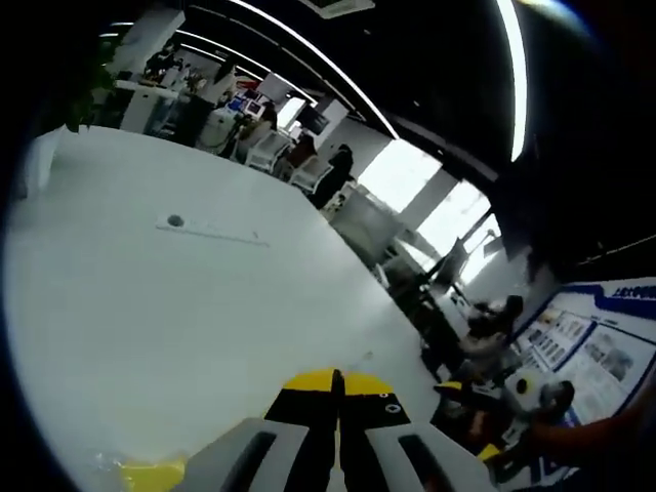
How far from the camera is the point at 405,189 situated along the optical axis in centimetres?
480.1

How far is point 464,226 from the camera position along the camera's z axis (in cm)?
407.7

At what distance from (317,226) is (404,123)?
450.7cm

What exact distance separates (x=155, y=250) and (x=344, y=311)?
0.44 metres

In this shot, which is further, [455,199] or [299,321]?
[455,199]

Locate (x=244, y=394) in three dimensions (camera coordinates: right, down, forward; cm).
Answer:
(-12.0, 15.8, 22.2)

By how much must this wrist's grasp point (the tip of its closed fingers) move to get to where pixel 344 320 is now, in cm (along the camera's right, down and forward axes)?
(1.5, 7.0, 37.4)

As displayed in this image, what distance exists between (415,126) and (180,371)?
16.777 ft

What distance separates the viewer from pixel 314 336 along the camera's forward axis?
15.40 inches

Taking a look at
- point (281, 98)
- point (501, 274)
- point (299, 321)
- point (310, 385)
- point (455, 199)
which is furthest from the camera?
point (455, 199)

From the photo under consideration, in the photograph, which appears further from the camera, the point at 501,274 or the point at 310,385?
the point at 501,274

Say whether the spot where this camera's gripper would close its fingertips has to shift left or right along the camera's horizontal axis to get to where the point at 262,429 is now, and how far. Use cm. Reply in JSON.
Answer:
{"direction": "left", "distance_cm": 2.2}

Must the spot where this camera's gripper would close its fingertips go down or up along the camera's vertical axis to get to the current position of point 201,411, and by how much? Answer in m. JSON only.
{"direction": "down", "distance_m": 0.108}

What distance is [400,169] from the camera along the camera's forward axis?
487.4 cm

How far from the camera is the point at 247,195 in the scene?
2.172ft

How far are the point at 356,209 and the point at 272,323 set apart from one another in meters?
1.34

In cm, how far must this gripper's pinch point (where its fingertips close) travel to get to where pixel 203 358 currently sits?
20.5

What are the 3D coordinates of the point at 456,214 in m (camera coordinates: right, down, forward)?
(2.568, -1.186, 4.176)

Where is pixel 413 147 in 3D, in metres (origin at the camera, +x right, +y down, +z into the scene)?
(1.889, -3.107, 4.691)

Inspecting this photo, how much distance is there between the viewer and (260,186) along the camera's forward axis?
0.81m

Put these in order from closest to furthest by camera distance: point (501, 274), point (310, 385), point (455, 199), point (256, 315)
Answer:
point (310, 385), point (256, 315), point (501, 274), point (455, 199)

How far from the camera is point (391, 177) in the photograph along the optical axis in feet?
16.34

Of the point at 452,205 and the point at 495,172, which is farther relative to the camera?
the point at 452,205

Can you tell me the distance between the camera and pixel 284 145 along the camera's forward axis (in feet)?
8.07

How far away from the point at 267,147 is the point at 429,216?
367.9cm

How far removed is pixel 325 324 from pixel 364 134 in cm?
634.0

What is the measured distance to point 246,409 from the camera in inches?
8.15
